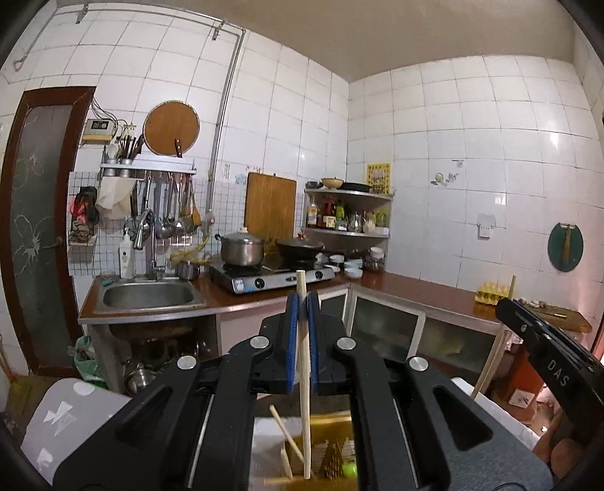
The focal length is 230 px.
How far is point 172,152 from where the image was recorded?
3.877ft

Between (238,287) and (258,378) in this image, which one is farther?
(238,287)

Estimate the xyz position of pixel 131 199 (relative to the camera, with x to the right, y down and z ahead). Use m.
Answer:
(-0.944, -0.224, 1.026)

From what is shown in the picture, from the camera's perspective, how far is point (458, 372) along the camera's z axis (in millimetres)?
944

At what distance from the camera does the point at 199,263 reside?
132.9 cm

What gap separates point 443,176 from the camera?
5.013 feet

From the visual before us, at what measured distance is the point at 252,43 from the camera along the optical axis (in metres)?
1.36

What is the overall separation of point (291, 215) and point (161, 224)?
991 mm

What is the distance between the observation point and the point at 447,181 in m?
1.51

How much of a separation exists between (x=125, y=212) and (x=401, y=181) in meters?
2.00

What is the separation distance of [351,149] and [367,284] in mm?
1401

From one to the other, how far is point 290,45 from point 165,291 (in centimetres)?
216.3

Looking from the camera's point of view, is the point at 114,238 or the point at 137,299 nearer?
the point at 137,299

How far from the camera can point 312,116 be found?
1894mm

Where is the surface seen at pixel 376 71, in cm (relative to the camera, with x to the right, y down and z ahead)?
(77.3, -173.9, 185.1)

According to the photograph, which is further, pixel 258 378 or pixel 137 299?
pixel 137 299

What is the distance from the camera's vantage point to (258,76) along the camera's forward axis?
1.47 metres

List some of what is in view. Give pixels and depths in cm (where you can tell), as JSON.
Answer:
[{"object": "pale wooden chopstick", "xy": [305, 378]}, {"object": "yellow basket", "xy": [325, 423], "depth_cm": 22.9}]
